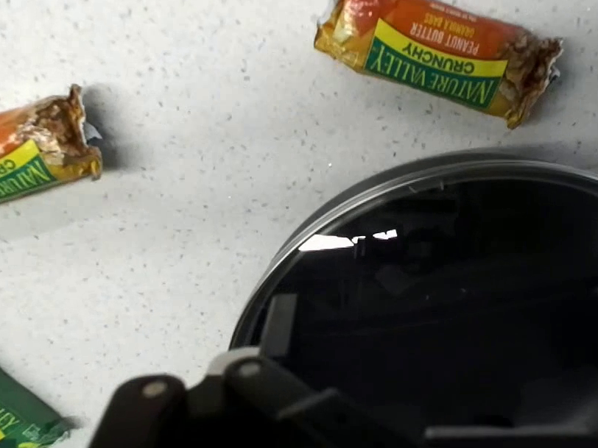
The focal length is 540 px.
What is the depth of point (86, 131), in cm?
27.3
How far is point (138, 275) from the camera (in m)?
0.336
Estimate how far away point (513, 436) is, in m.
0.093
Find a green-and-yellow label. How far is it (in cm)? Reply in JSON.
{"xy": [457, 77], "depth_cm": 26.1}
